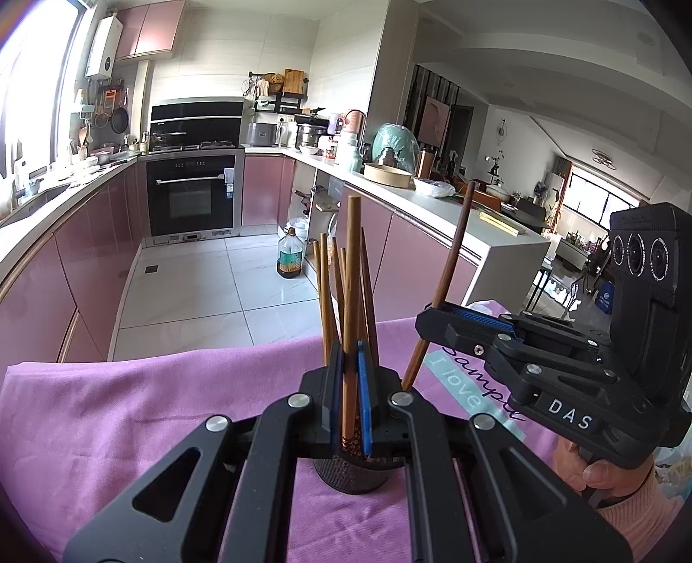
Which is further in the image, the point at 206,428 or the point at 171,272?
the point at 171,272

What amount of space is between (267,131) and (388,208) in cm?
157.8

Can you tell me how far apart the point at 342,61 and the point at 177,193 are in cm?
169.7

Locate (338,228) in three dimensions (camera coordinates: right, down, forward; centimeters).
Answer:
(-4.8, -26.6, 136.8)

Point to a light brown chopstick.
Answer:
(352,277)

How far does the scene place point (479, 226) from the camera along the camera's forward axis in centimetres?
86.4

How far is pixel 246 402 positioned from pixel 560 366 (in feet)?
1.024

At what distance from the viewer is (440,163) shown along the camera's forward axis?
95.85 inches

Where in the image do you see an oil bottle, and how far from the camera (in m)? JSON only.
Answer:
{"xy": [289, 256], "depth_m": 1.763}

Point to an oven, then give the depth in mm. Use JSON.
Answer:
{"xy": [192, 197], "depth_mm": 1831}

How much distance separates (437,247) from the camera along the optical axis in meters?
0.817

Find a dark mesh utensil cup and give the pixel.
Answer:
(351, 477)

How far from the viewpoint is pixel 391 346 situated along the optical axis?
408 millimetres

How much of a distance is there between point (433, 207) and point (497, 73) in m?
3.095

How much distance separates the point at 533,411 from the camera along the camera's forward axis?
0.090 m

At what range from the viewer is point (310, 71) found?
6.850ft

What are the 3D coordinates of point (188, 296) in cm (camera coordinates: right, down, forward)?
(-100.1, 10.5, 145.6)

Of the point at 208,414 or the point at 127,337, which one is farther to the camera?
the point at 127,337

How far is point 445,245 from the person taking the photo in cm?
78.6

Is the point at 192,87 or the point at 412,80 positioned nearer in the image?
the point at 192,87

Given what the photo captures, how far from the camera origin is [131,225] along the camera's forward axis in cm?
143.7

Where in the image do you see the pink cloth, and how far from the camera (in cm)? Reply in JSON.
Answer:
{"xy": [151, 412], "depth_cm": 22.2}
